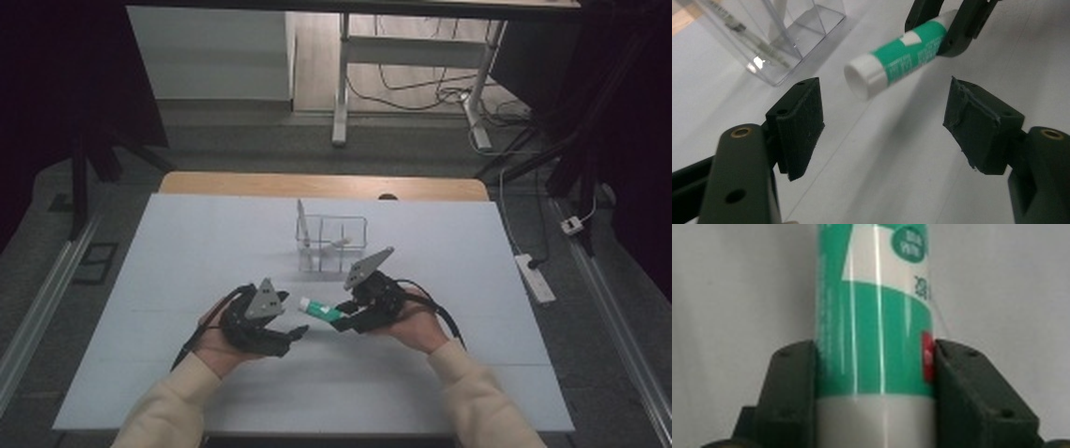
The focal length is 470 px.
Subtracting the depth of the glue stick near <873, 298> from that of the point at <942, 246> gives 0.097 m.
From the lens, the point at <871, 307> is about 0.081 m away.
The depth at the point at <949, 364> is 0.084 m.
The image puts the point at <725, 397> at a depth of 0.158 m.
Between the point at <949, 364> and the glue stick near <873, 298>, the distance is 0.018 m.
